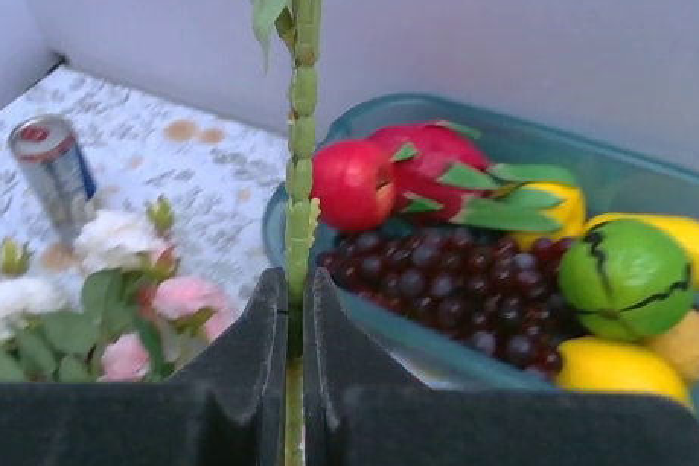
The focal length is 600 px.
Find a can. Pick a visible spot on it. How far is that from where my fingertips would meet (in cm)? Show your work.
Where the fingertips would meet: at (297, 283), depth ≈ 14.9 cm
Can: at (44, 145), depth ≈ 48.1 cm
Forward = object depth - fingertip depth = 48.1 - 14.9 = 33.2 cm
Right of the fingertips ≈ -20.7 cm
Down from the fingertips ≈ -6.8 cm
Distance = sqrt(forward^2 + right^2 + down^2) = sqrt(33.2^2 + (-20.7)^2 + (-6.8)^2) = 39.7 cm
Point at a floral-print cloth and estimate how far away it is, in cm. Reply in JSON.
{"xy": [148, 146], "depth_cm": 67.9}
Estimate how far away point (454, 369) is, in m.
0.45
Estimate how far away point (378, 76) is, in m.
0.59
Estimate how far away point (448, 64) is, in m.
0.54
